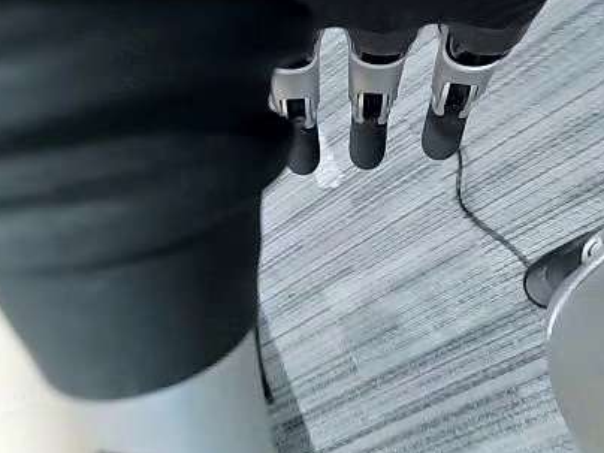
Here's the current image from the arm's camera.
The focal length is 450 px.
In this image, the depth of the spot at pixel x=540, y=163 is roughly 521 mm.
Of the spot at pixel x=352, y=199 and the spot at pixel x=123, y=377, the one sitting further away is the spot at pixel x=352, y=199.
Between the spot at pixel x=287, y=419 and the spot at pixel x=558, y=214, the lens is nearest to the spot at pixel x=558, y=214.
